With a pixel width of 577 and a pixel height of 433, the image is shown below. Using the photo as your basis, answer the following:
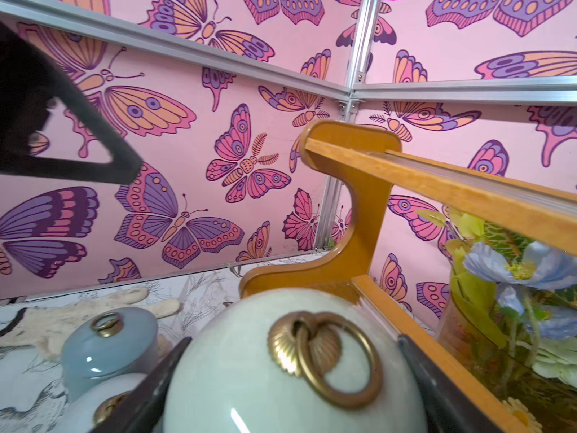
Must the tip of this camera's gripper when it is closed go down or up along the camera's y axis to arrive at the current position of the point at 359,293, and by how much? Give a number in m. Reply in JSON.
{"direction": "down", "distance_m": 0.029}

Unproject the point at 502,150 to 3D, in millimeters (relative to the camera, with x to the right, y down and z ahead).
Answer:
(346, -99, 382)

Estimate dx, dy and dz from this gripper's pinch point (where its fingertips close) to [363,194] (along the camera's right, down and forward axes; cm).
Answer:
(7.2, -7.0, 14.6)

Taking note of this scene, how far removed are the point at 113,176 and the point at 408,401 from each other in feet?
0.510

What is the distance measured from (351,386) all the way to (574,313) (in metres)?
0.233

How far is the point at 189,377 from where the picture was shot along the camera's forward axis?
7.0cm

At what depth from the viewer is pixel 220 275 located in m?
0.511

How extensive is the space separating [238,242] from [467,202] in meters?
0.580

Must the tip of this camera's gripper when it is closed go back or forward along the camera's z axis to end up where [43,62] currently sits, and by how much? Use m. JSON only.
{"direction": "forward", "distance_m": 0.026}

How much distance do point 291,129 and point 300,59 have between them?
0.142 meters

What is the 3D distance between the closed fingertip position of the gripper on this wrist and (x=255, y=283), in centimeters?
13.9

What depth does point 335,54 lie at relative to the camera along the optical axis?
22.92 inches

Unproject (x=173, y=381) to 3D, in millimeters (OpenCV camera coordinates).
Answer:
(-35, 47, 75)

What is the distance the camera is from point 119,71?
405 millimetres

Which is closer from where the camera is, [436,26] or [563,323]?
[563,323]

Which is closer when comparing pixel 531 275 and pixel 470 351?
pixel 531 275

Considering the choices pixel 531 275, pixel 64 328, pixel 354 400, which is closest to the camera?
pixel 354 400

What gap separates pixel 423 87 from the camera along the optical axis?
45.1cm

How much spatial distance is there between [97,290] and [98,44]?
37.2cm

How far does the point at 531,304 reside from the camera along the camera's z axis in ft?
0.606

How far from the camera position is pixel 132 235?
0.500 meters

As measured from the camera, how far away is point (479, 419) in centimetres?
6.2

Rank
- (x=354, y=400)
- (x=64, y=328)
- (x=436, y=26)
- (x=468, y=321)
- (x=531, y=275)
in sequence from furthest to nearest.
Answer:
(x=436, y=26) > (x=64, y=328) > (x=468, y=321) > (x=531, y=275) > (x=354, y=400)

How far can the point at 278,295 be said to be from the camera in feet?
0.284

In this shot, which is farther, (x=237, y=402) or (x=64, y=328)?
(x=64, y=328)

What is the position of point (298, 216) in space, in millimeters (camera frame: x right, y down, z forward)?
(30, 0, 701)

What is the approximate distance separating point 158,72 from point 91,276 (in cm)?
38.7
